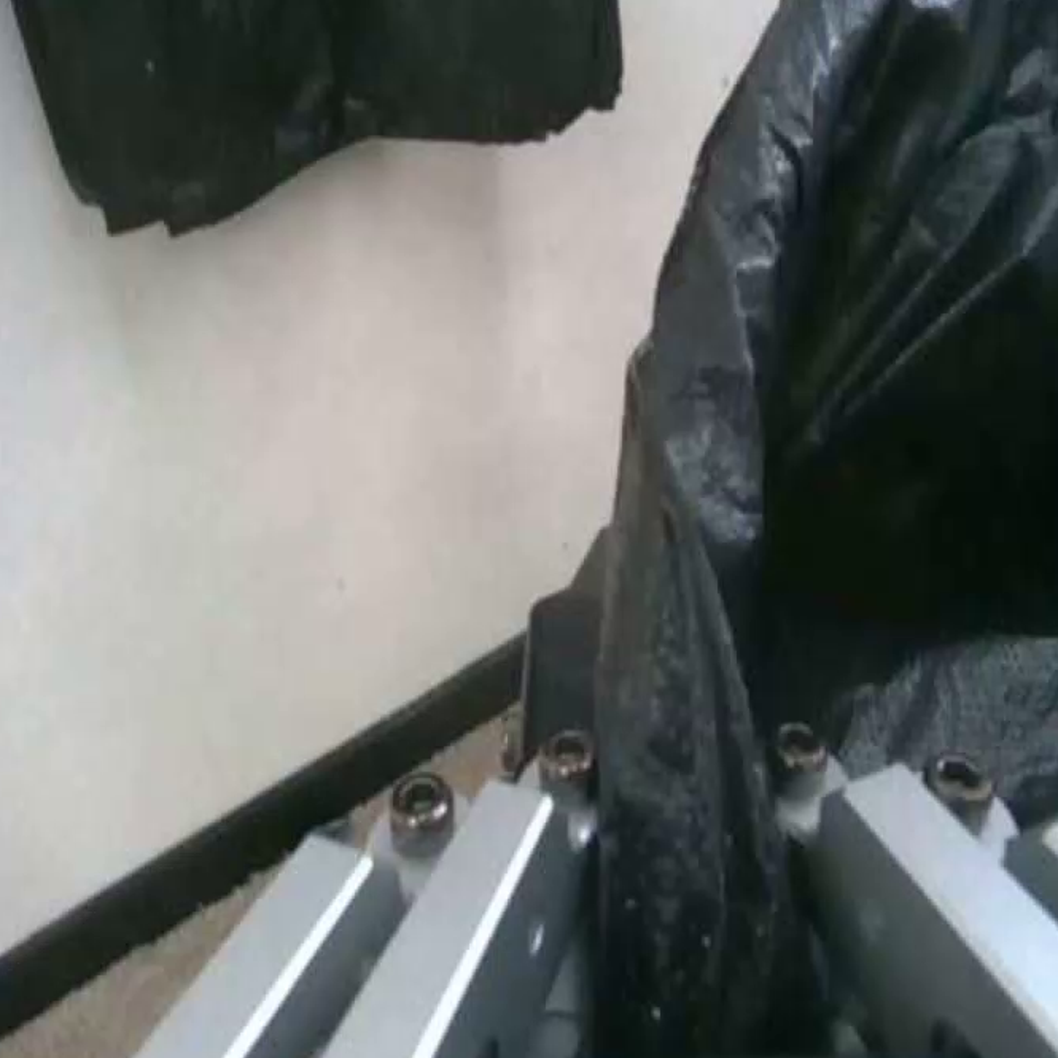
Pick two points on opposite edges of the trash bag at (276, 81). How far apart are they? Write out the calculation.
Real span ≈ 28.4 cm
Edges: (37, 81), (619, 81)
Apparent span = 619 - 37 = 582 px
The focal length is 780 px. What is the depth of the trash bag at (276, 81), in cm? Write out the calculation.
Depth = focal length * real span / apparent span = 780 * 28.4 / 582 = 38.1 cm
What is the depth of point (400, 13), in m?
0.41
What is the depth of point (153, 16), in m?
0.36
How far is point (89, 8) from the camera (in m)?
0.34
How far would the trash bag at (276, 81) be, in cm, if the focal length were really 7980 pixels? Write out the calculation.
Depth = focal length * real span / apparent span = 7980 * 28.4 / 582 = 389.4 cm
